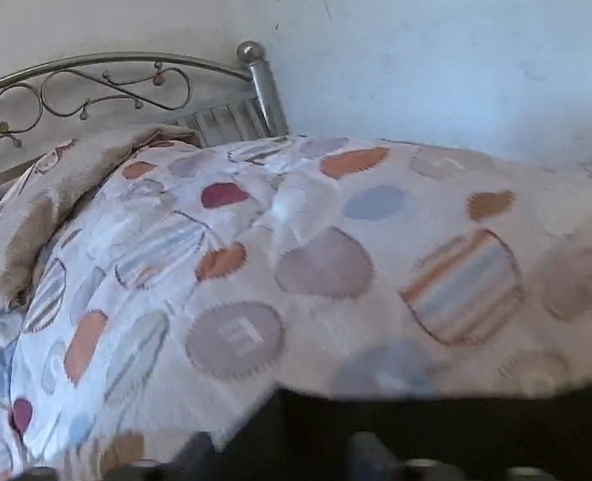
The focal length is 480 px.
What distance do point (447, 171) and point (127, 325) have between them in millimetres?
268

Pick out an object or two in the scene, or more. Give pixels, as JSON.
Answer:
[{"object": "shirt", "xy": [470, 429]}]

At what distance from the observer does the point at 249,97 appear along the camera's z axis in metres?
1.499

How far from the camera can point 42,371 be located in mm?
381

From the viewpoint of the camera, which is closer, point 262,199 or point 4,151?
point 262,199

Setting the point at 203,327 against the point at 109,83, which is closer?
the point at 203,327

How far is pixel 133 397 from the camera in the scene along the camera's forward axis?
25.9cm

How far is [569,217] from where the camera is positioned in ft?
0.908

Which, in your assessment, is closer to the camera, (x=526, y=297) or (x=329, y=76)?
(x=526, y=297)

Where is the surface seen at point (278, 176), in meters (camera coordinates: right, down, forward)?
(-0.016, -0.060, 0.442)

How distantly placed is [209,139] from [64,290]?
40.49 inches

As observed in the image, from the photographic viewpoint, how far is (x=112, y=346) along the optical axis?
1.017 feet

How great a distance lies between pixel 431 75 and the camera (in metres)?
1.141

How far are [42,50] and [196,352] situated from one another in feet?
3.844

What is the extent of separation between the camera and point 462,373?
0.241m

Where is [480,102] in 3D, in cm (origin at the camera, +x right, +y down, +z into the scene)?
(44.7, -35.6, 107.7)

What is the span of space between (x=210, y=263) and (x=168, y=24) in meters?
1.252

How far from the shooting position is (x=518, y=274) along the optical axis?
0.881ft
